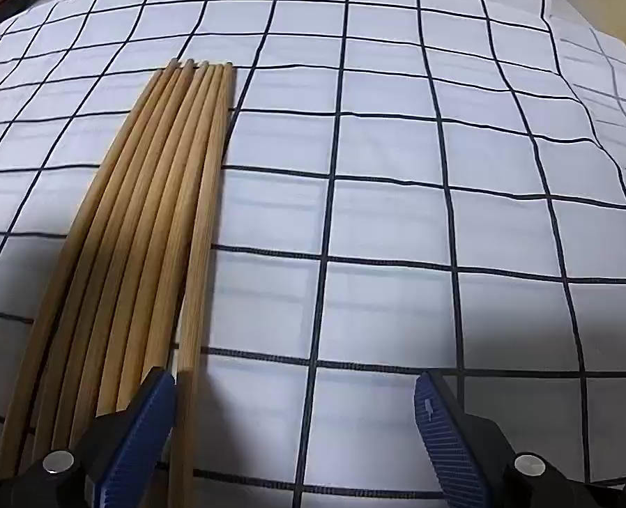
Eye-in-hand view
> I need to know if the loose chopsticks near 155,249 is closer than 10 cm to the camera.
no
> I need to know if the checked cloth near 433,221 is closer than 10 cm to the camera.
no
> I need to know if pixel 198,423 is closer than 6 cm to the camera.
no
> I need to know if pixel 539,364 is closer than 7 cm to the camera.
no
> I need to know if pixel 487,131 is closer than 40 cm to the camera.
yes
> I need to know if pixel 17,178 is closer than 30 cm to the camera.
yes
